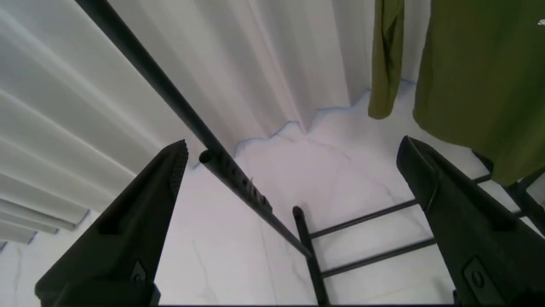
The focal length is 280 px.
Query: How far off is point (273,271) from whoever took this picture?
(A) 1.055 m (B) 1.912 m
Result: A
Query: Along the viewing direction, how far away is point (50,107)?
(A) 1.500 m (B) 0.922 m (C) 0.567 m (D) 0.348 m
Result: B
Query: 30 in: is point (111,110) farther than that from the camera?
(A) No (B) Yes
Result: B
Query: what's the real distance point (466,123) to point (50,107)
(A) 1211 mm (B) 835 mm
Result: A
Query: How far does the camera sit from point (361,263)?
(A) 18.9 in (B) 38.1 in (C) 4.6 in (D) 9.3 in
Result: B
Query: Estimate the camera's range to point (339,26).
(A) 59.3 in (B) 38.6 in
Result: B
